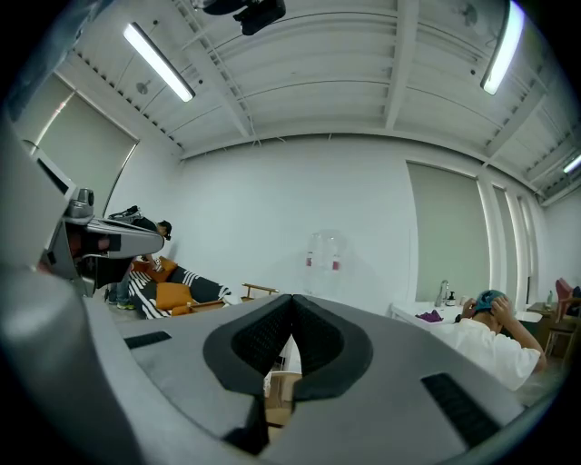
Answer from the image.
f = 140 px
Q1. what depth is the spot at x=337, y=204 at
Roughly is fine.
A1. 138 cm

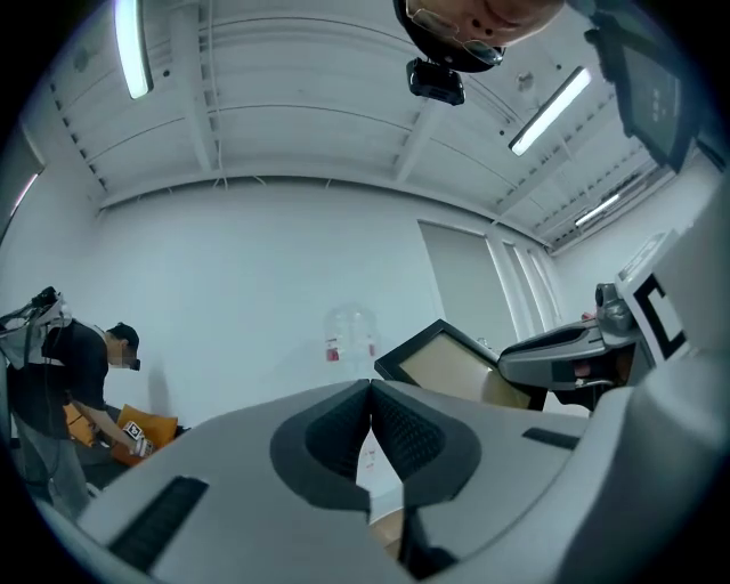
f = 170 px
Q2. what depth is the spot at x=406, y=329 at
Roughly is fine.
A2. 129 cm

